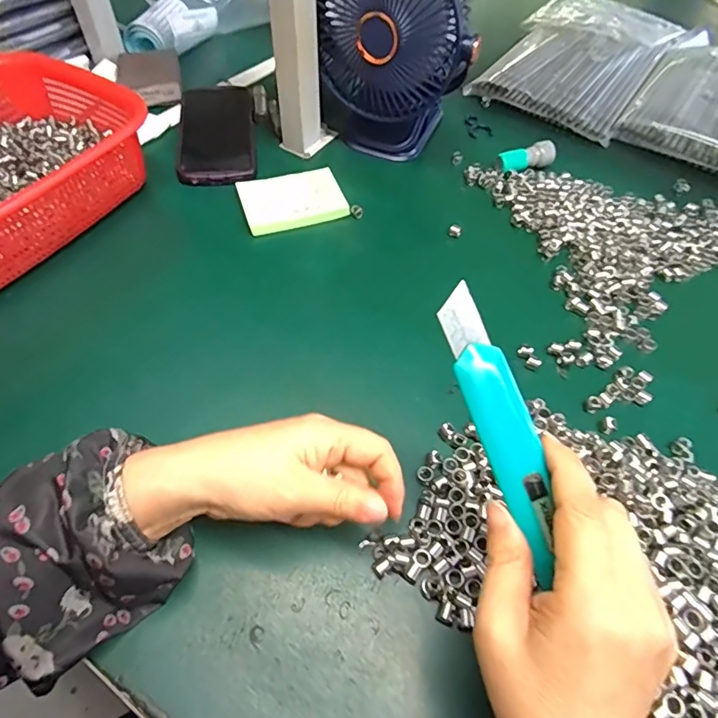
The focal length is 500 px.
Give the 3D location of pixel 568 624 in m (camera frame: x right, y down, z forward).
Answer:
(0.075, 0.095, 0.178)

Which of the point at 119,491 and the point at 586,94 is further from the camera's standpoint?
the point at 586,94

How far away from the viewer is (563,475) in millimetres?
209

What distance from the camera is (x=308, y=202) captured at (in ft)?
1.56

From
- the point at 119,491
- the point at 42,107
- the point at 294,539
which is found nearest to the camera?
the point at 119,491

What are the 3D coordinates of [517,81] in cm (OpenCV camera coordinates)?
(19.9, -34.7, 62.3)

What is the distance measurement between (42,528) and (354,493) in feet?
0.50

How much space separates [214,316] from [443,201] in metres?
0.26

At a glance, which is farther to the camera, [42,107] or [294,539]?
[42,107]

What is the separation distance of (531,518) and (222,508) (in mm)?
150

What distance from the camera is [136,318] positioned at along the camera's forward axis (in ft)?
1.45

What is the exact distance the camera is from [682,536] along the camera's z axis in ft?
1.00

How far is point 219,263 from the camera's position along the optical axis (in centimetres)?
46.2

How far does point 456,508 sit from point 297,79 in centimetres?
42.0

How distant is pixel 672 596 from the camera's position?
11.31 inches

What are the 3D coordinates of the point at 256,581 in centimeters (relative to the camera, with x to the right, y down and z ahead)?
(-5.9, 13.0, 28.9)

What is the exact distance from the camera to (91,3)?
0.58 metres

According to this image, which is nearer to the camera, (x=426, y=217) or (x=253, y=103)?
(x=426, y=217)

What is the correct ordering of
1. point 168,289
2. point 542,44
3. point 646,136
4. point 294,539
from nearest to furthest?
point 294,539 < point 168,289 < point 646,136 < point 542,44

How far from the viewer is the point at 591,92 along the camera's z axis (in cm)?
61.5

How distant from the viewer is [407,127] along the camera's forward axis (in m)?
0.53

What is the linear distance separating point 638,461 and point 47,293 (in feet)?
1.56

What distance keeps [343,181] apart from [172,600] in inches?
15.90
